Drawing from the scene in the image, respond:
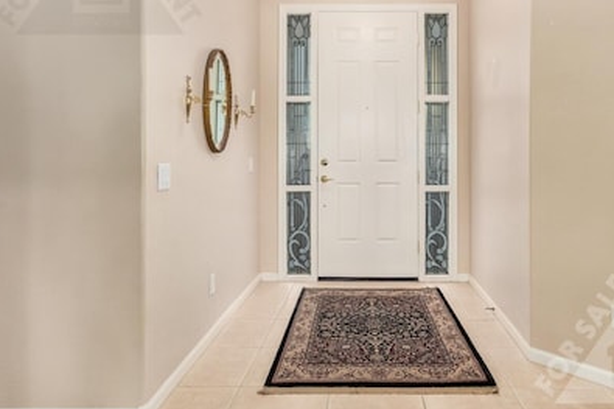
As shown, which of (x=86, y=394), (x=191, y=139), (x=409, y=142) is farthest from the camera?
(x=409, y=142)

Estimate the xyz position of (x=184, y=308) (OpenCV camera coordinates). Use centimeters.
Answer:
(-60, 51, 285)

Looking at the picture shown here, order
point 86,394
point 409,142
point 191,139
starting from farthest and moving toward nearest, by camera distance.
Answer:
point 409,142 > point 191,139 > point 86,394

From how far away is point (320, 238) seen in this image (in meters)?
4.72

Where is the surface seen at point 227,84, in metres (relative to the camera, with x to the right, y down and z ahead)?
(-0.49, -0.76, 3.44)

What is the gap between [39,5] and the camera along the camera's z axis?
2.29 m

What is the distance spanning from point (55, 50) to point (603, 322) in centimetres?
276

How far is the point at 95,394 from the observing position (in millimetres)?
2425

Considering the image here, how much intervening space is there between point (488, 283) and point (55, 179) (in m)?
2.86

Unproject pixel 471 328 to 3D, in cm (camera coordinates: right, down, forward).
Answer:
(105, 79, 340)

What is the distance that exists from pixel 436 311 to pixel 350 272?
112cm

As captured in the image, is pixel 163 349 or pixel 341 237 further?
pixel 341 237

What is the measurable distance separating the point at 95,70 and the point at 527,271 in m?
2.31

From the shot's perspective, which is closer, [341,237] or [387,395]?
[387,395]

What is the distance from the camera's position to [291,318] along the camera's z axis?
12.1 ft

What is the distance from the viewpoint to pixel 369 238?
468cm

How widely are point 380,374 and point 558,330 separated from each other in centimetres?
94

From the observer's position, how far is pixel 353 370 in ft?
9.23

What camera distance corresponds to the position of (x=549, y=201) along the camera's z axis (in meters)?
2.65

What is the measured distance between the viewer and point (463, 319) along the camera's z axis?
3588 millimetres

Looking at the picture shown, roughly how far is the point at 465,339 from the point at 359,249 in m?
1.65

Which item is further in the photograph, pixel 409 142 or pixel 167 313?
pixel 409 142

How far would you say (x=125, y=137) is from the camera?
230cm
